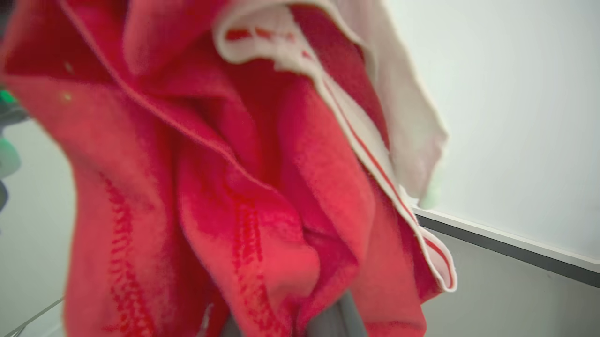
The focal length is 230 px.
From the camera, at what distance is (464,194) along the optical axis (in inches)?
23.85

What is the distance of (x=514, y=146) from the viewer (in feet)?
1.579

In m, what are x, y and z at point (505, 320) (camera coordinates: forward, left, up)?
(0.454, -0.430, -0.284)

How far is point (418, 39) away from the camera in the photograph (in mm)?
498

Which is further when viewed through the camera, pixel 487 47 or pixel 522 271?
pixel 522 271

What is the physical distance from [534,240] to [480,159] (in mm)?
247

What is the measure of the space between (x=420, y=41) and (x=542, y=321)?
64.8 cm

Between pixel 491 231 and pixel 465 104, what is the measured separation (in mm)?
349

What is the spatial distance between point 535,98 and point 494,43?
134 mm

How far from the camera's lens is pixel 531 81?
0.412 metres

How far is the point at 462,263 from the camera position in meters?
0.580

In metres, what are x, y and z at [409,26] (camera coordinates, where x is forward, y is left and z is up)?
(0.497, -0.244, 0.355)

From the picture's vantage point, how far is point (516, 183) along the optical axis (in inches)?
20.15

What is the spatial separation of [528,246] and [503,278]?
0.117 meters

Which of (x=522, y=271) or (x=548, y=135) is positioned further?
(x=522, y=271)

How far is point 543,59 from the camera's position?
385mm

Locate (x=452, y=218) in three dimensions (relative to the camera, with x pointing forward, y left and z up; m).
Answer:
(0.649, -0.440, -0.094)

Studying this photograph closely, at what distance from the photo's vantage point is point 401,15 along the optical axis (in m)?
0.495

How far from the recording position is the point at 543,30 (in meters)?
0.365

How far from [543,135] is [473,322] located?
1.354 ft
